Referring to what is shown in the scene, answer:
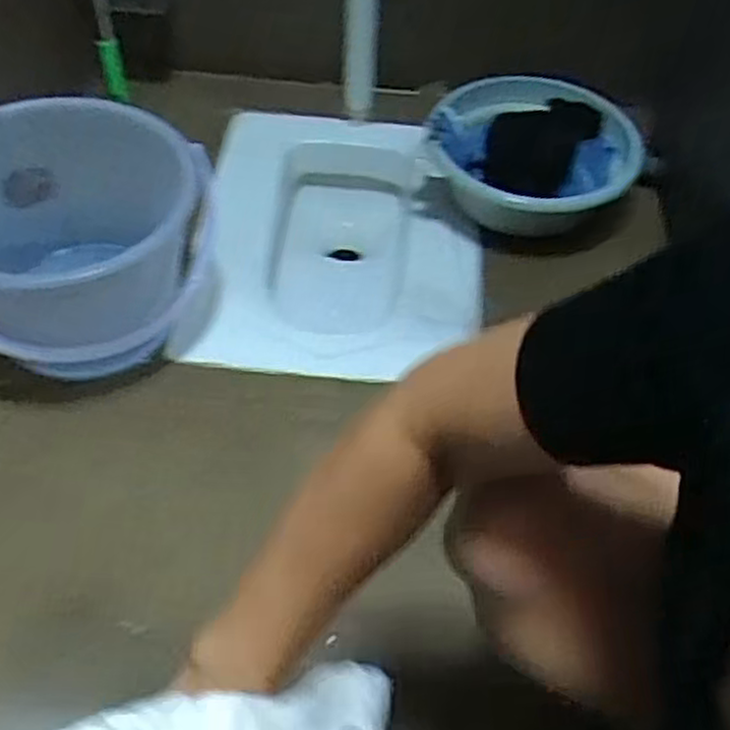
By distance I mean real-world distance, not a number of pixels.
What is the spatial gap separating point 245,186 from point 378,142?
0.241 metres

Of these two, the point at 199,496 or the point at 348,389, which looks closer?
the point at 199,496

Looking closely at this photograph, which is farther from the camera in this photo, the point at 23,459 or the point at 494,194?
the point at 494,194

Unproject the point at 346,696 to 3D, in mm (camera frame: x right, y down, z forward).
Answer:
(-11, 197, 451)

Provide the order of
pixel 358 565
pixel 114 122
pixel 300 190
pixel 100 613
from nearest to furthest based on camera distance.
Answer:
1. pixel 358 565
2. pixel 100 613
3. pixel 114 122
4. pixel 300 190

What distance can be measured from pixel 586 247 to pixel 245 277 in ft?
1.666

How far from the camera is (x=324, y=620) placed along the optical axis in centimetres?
44.7

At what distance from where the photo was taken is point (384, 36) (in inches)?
51.23

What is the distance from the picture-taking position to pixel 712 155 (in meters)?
1.098

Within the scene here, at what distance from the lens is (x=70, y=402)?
90.9cm

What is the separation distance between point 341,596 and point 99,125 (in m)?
0.712

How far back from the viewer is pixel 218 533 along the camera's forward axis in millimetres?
845

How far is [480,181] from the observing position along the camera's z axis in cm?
104.0

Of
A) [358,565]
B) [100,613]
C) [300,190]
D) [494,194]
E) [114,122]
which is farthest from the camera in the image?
[300,190]

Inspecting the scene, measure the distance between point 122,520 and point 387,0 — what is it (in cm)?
88.6

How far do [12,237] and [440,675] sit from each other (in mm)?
782

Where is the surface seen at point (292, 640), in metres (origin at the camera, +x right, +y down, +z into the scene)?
(-0.042, 0.159, 0.440)

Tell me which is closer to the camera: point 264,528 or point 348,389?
point 264,528

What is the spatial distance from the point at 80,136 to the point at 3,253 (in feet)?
0.715

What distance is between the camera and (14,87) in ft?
4.467

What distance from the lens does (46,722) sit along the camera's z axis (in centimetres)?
76.7

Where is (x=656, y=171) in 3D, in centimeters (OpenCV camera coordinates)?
(42.1, -28.0, 109.8)

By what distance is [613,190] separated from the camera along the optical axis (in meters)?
1.013
